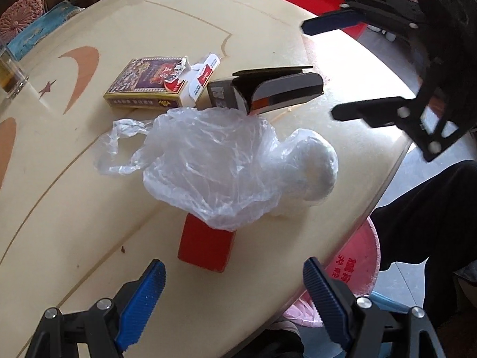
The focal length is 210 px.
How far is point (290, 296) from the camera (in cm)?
14.9
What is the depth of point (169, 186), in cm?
9.6
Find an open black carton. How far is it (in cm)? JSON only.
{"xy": [270, 87], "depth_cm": 9.3}
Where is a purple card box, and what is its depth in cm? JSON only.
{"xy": [147, 81], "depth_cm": 15.5}
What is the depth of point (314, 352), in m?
0.553
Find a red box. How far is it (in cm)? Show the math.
Pixel: (207, 247)
Opposite edges: (181, 236), (230, 252)
Size in pixels = √((230 - 181)² + (252 - 236)²) = 52 px
Real size ≈ 3.0 cm
Depth = focal length · real size / size in pixels = 210 · 3.0 / 52 = 12.1 cm
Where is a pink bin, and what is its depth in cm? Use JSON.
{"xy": [354, 264], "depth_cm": 41.3}
